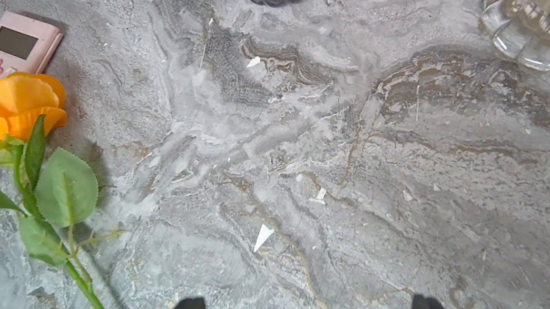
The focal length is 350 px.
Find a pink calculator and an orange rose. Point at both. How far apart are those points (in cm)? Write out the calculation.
Pink calculator: pixel (23, 41), depth ~ 35.4 cm
Orange rose: pixel (6, 104), depth ~ 28.3 cm
Difference across the image ~ 7.5 cm
Depth difference = 35.4 - 28.3 = 7.1 cm
Straight-line distance = sqrt(difference across the image**2 + depth difference**2) = sqrt(7.5**2 + 7.1**2) = 10.3 cm
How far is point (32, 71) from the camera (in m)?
0.340
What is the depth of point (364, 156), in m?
0.257
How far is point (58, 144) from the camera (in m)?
0.322
